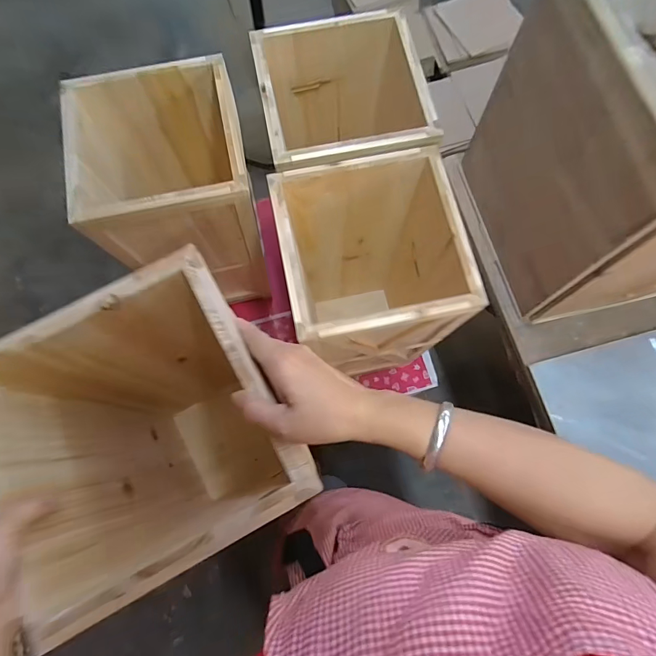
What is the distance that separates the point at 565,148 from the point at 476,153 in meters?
0.209

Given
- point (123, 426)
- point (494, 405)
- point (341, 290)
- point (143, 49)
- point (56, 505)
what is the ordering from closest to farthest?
point (56, 505) → point (123, 426) → point (341, 290) → point (494, 405) → point (143, 49)

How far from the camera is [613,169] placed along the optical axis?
48.6cm

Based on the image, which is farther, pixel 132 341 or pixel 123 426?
pixel 123 426

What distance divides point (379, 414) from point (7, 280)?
1802 mm

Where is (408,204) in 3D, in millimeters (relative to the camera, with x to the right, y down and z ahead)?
(136, -206, 701)

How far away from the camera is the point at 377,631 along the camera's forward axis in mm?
201

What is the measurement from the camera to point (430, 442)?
0.309m

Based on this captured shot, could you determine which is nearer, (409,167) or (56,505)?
(56,505)

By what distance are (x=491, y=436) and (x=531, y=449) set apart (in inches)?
1.11

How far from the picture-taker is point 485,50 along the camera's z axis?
38.68 inches

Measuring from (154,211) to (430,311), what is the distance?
1.428 feet

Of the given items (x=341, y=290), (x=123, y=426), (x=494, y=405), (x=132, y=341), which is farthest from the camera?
(x=494, y=405)

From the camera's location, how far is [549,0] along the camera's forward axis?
0.517 meters

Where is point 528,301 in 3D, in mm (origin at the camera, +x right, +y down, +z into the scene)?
(343, -43, 699)

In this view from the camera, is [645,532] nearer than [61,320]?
Yes

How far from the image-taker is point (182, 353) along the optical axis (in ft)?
1.834

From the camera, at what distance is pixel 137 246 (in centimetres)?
67.1

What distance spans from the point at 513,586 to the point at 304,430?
17.5 cm

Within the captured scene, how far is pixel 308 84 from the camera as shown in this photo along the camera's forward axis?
78.8 cm

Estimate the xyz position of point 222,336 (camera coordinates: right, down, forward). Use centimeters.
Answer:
(-9.6, 0.9, 37.4)

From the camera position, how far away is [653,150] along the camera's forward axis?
0.428 m

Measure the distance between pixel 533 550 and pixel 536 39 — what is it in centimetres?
61.3
